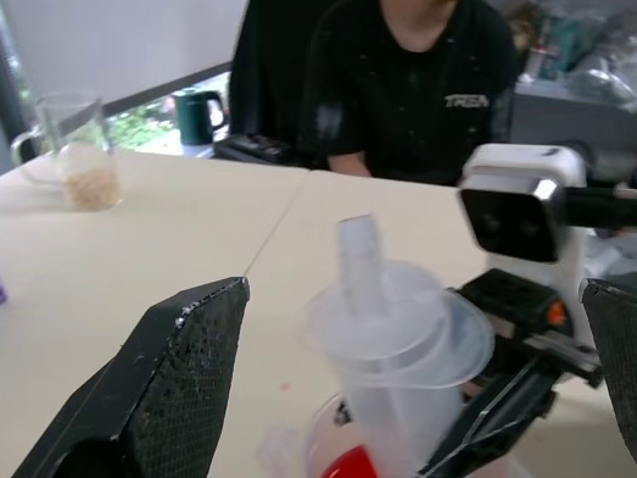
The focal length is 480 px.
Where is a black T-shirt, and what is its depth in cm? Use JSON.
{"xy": [407, 88], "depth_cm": 90.8}
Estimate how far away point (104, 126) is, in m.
0.54
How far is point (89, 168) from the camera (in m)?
0.53
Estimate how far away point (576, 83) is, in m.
1.41
